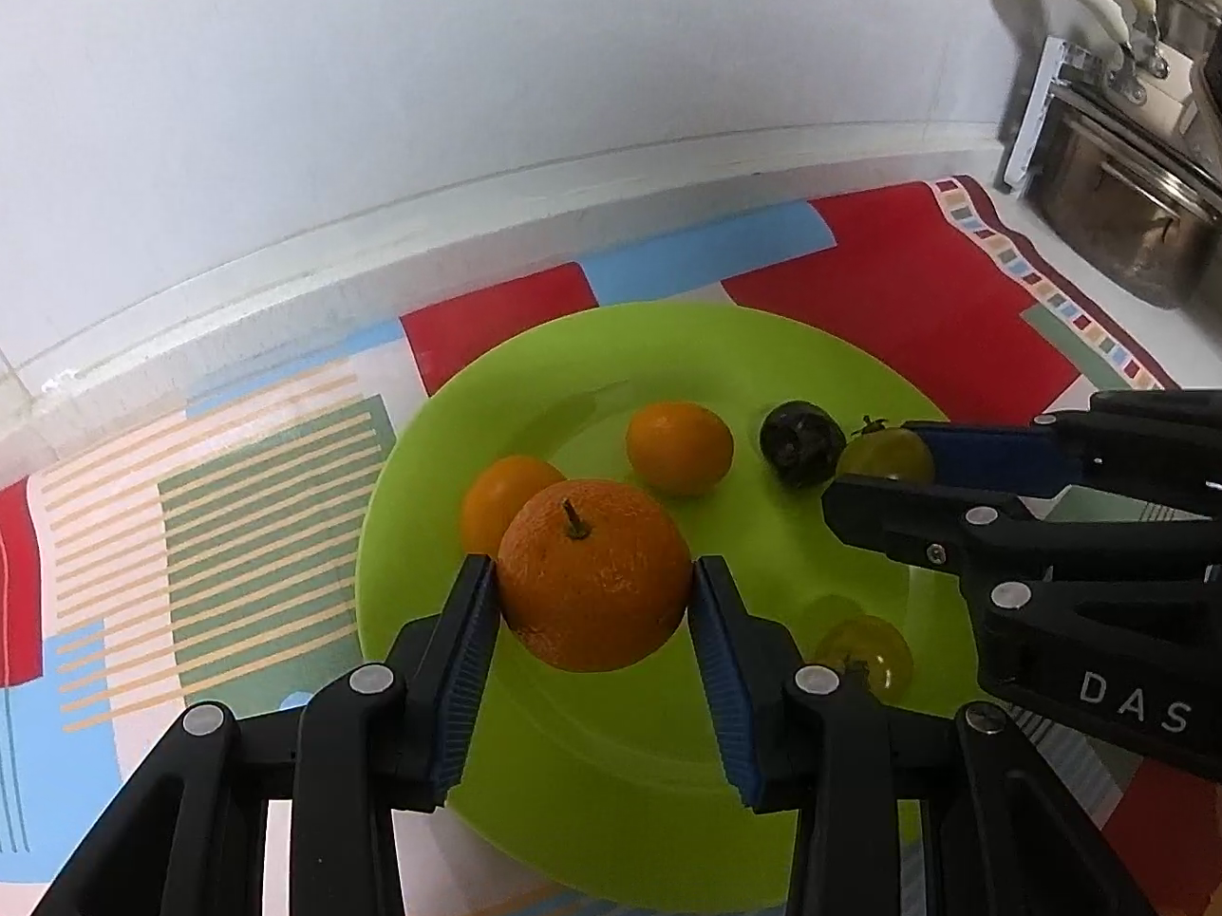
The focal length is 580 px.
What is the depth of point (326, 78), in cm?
17.2
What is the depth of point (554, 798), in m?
0.12
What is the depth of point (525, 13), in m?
0.19
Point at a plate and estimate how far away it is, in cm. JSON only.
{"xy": [592, 777], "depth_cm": 13.0}
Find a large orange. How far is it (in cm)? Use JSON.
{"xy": [592, 568], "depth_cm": 10.1}
